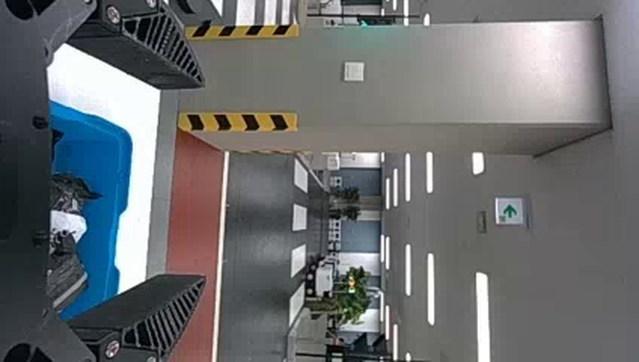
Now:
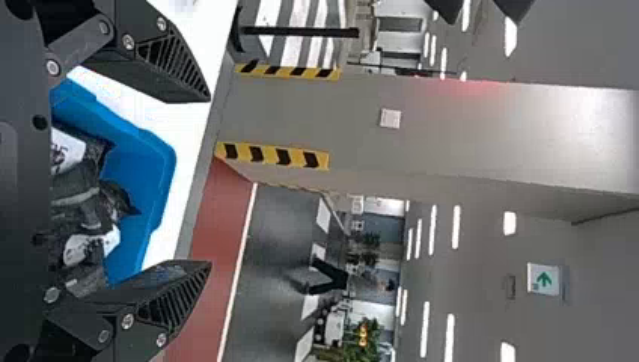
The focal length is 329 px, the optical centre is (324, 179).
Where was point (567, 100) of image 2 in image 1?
[521, 36]
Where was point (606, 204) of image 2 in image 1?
[561, 135]
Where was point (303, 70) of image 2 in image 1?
[260, 28]
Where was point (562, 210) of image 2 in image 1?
[523, 145]
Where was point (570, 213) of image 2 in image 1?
[530, 147]
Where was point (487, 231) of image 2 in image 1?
[458, 172]
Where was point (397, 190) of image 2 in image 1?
[368, 144]
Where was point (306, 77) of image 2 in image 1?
[263, 36]
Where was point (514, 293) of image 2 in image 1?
[485, 227]
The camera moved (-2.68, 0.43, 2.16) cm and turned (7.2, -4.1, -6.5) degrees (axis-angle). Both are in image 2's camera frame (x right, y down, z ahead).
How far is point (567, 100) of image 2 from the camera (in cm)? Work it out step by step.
Same point in image 1: (521, 36)
Lens distortion: small
Without the rotation = (521, 36) rotated by (-7.2, 4.1, 6.5) degrees = (558, 101)
Parallax in x = 558 - 567 = -9 px, too small to triangulate
Depth ≈ 201.0 cm
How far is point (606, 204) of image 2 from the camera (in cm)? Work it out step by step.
Same point in image 1: (561, 135)
Lens distortion: small
Without the rotation = (561, 135) rotated by (-7.2, 4.1, 6.5) degrees = (599, 205)
Parallax in x = 599 - 606 = -7 px, too small to triangulate
Depth ≈ 199.9 cm
